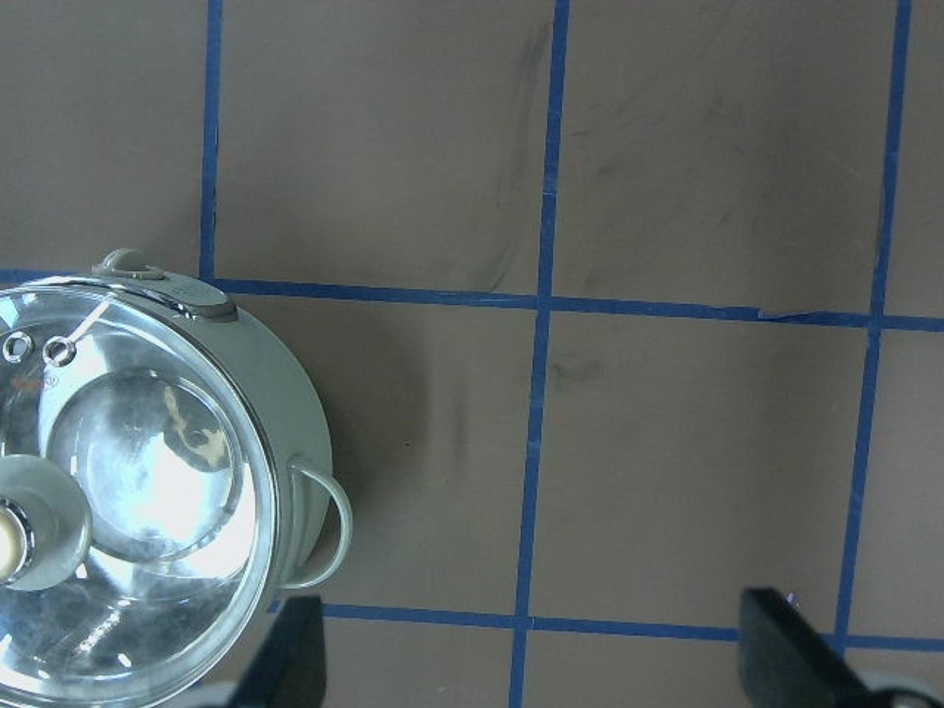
the lid at pixel (155, 493) ahead of fingertips along the approach axis: 25.6 cm
the lid at pixel (155, 493) L-R distance from jaws: left 21.0 cm
